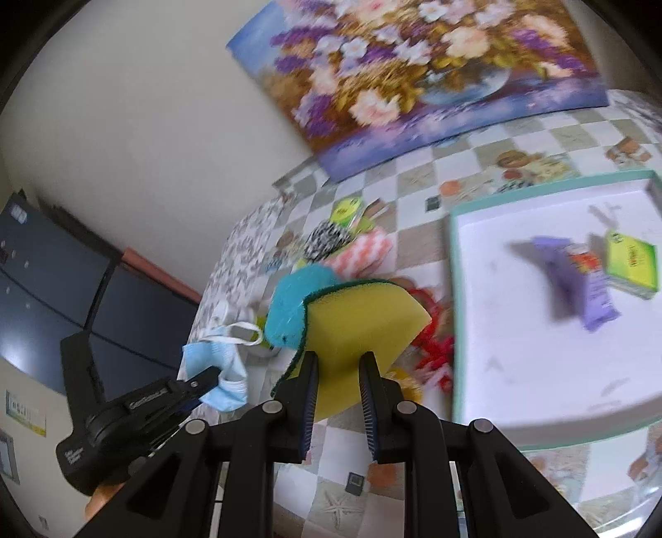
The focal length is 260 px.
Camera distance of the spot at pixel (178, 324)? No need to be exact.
135 centimetres.

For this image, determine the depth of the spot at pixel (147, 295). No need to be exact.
121 centimetres.

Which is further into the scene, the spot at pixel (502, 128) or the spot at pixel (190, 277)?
The spot at pixel (190, 277).

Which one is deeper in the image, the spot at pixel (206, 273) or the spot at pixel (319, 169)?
The spot at pixel (206, 273).

